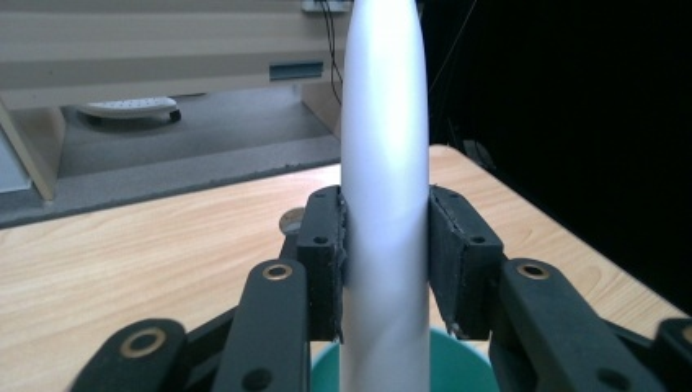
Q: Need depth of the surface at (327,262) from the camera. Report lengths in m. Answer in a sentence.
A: The camera sees the surface at (327,262) at a depth of 0.073 m.
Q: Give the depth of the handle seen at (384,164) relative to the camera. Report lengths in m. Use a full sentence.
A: The distance between the camera and the handle seen at (384,164) comes out to 0.090 m.
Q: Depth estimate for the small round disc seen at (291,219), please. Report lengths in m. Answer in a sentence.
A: Relative to the camera, the small round disc seen at (291,219) sits at a depth of 0.343 m.
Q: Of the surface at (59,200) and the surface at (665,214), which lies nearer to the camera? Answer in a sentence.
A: Comparing how far the surface at (59,200) and the surface at (665,214) are from the camera, the nearer is the surface at (665,214).
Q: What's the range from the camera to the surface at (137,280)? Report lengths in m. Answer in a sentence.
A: The distance from the camera to the surface at (137,280) is 0.272 m.
